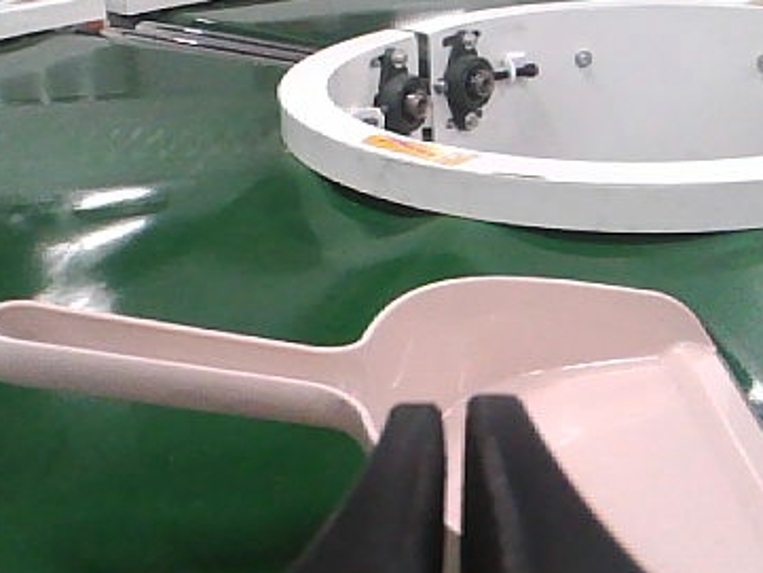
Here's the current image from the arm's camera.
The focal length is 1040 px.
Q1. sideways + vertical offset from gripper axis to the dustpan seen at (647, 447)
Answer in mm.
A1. 83 to the right, 173 down

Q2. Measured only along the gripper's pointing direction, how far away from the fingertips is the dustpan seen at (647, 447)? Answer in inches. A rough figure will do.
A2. 10

